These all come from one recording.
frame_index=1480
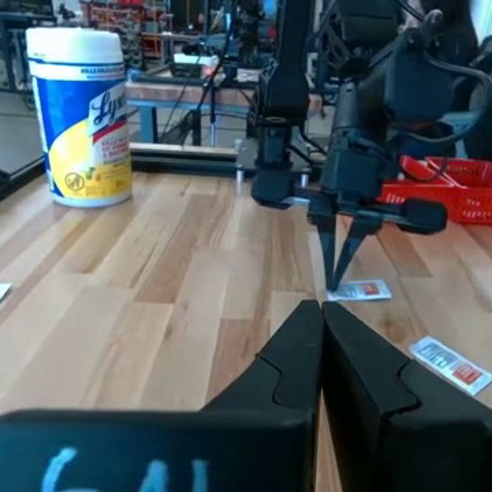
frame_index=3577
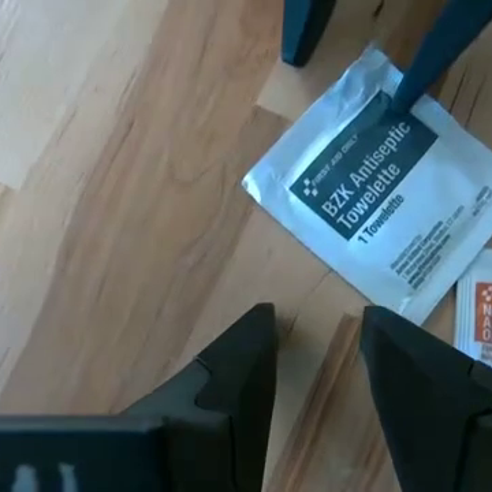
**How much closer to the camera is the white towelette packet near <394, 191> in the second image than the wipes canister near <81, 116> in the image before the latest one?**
42.3 cm

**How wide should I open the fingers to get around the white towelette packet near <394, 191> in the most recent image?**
5.6 cm

